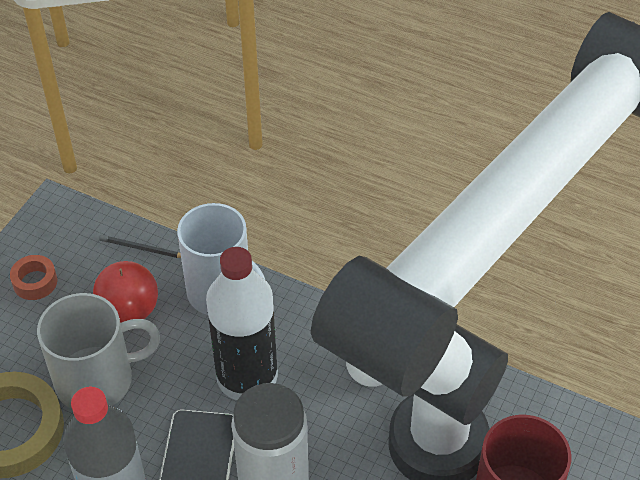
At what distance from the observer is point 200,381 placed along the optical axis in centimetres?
131.9

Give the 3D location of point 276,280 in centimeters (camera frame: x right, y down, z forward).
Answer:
(-4.9, 4.6, 140.2)

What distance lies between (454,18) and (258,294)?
1736 millimetres

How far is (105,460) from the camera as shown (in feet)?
3.613

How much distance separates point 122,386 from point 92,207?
0.268 m

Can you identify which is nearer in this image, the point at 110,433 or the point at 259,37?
the point at 110,433

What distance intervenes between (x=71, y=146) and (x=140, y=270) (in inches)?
46.76

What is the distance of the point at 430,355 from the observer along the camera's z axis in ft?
3.043

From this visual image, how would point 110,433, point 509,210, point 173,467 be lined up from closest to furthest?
point 509,210 < point 110,433 < point 173,467

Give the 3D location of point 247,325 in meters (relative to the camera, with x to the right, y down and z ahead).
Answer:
(-0.070, 0.082, 1.197)

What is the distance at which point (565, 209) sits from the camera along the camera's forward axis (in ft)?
8.015

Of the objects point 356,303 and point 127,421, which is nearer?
point 356,303

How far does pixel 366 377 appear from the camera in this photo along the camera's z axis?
4.199 feet

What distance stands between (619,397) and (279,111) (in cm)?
93.2

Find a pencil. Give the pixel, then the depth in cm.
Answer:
(139, 246), 142.6 cm

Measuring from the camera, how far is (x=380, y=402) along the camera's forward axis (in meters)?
1.301

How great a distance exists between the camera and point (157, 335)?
128.6cm

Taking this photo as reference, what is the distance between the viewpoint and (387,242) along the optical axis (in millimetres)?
2394
